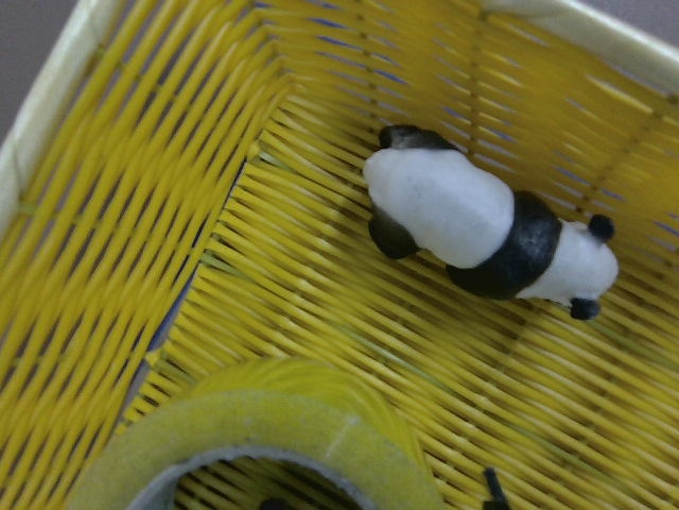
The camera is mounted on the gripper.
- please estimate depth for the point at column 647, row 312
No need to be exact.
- 7 inches
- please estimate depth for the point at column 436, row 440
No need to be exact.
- 7 inches
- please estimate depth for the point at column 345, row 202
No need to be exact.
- 7 inches
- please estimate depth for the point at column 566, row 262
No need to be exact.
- 5 inches
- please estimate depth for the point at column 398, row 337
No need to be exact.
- 7 inches
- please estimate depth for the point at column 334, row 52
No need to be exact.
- 6 inches
